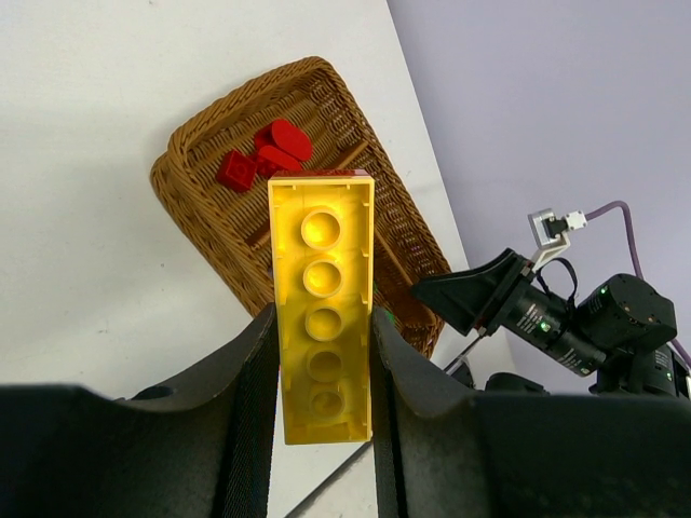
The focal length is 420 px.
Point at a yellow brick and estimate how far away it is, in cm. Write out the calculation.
Position in the image: (322, 215)
Edges: (277, 310), (371, 305)
Size in pixels = sqrt((371 - 277)^2 + (310 - 305)^2) = 94 px
Real size ≈ 3.1 cm
Depth = focal length * real size / size in pixels = 420 * 3.1 / 94 = 13.9 cm
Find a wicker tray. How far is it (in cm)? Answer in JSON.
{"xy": [303, 92], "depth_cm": 55.9}
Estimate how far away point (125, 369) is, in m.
0.348
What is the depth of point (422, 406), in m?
0.066
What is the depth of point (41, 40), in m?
0.350
